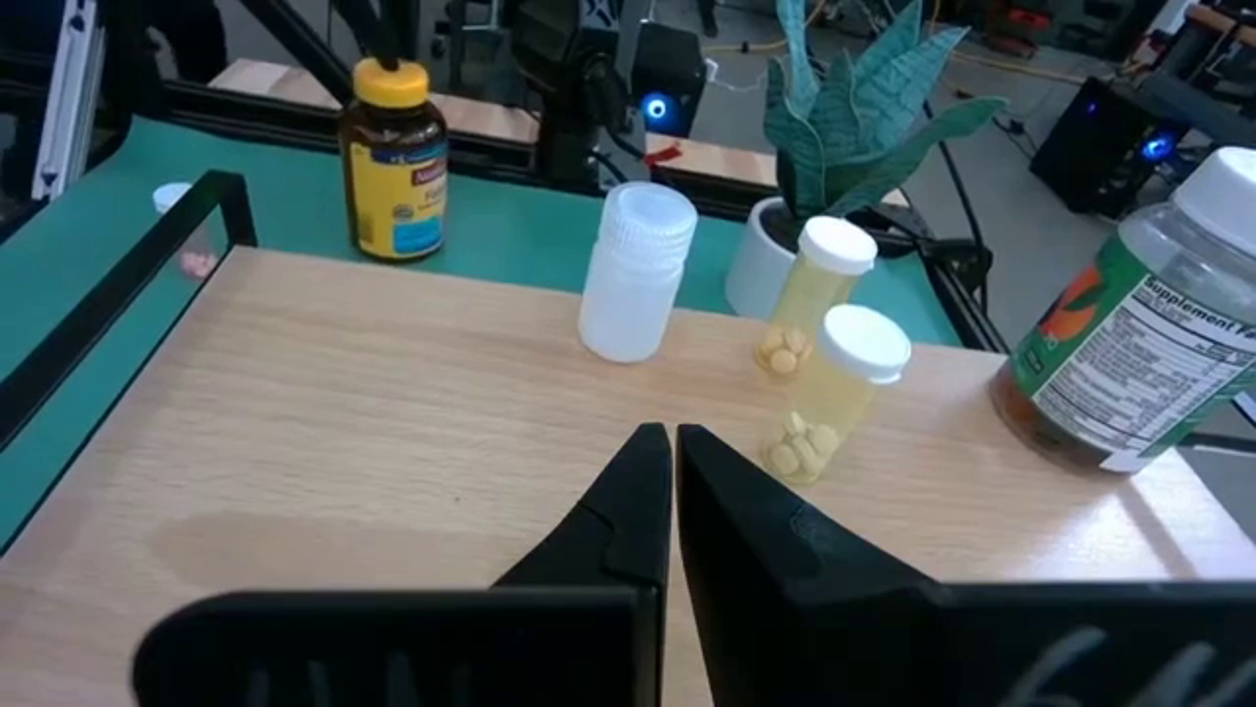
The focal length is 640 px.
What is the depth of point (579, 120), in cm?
55.3
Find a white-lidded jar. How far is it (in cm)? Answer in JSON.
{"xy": [648, 226], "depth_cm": 20.6}
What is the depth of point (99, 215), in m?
0.45
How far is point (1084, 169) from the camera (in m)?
2.86
